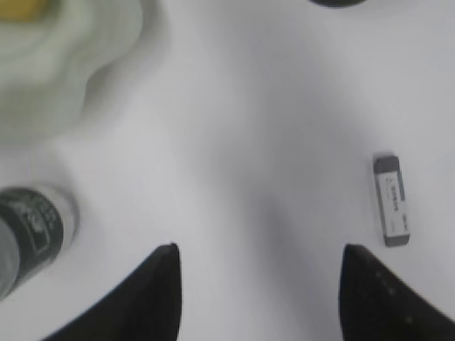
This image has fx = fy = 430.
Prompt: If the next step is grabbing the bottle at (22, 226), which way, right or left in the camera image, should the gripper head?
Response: left

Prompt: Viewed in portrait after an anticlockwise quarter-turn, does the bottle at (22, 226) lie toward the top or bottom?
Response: bottom

